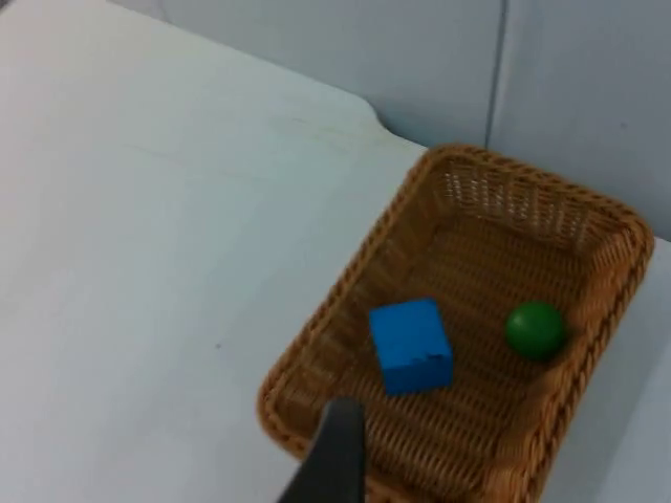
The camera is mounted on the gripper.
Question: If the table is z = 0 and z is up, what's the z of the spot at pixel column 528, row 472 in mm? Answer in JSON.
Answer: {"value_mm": 62}

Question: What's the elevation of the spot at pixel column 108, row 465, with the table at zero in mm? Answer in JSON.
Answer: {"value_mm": 0}

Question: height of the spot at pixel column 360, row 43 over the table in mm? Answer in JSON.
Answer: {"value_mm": 74}

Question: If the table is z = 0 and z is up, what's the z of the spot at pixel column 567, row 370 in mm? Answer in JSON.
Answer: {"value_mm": 59}

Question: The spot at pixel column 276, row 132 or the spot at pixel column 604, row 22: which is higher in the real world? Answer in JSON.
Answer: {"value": "spot at pixel column 604, row 22"}

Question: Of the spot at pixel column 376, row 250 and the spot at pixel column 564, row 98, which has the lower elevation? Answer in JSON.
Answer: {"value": "spot at pixel column 376, row 250"}

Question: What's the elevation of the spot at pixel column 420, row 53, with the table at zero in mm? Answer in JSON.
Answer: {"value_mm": 86}

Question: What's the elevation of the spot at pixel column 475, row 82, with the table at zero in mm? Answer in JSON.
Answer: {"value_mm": 74}

